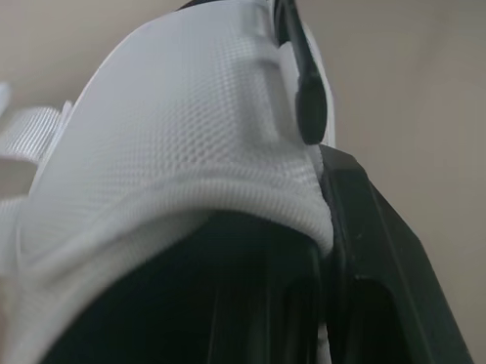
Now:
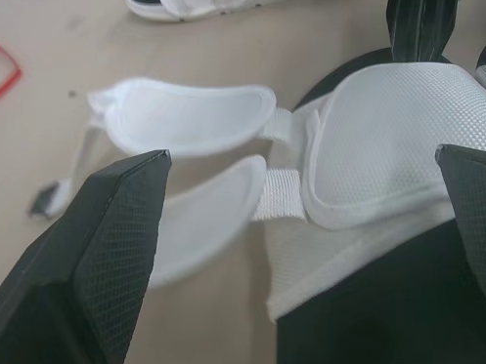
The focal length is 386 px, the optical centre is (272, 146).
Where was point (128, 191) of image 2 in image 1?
on the gripper
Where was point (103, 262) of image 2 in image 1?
on the gripper
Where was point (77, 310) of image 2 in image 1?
on the gripper
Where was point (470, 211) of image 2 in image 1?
on the gripper
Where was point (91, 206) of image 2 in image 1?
on the gripper
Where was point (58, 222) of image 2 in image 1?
on the gripper
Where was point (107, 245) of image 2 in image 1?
on the gripper
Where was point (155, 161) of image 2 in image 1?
on the gripper
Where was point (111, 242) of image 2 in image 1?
on the gripper
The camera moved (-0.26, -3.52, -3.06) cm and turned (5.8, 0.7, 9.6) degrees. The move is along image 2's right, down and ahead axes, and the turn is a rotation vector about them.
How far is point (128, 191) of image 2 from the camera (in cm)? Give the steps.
Same point in image 1: it moves with the camera, so can't triangulate
Estimated depth: about 7.5 cm
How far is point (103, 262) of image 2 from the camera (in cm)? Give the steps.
Same point in image 1: it moves with the camera, so can't triangulate
Estimated depth: about 6.3 cm
